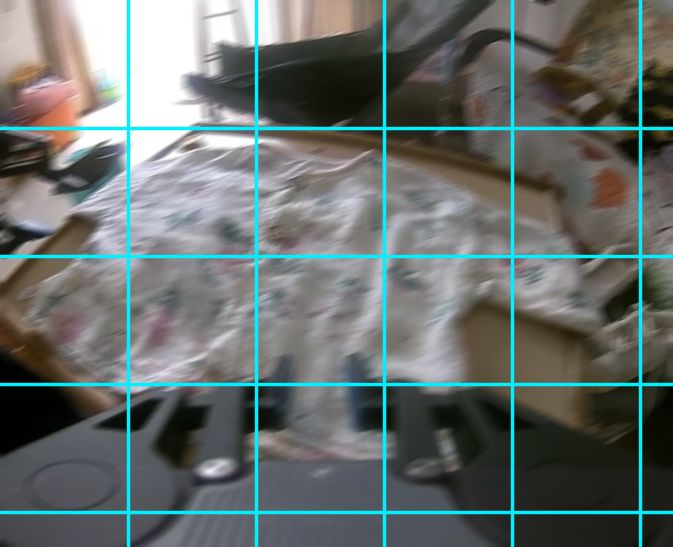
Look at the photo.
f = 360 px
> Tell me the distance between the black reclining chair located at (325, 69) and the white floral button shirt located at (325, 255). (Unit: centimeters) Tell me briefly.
I'd say 63.3 cm.
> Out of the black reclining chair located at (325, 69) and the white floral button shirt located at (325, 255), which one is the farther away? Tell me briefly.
The black reclining chair, by depth.
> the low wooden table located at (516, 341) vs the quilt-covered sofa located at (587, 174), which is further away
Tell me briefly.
The quilt-covered sofa, I'd say.
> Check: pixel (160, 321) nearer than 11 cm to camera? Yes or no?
No
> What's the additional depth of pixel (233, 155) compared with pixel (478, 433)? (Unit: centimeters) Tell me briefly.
By about 29.4 cm.
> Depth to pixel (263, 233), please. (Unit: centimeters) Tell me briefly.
Depth: 26.3 cm.
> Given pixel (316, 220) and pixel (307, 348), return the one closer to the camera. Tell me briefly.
Pixel (307, 348) is closest.
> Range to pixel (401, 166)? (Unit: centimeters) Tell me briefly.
Roughly 33.1 cm from the viewpoint.
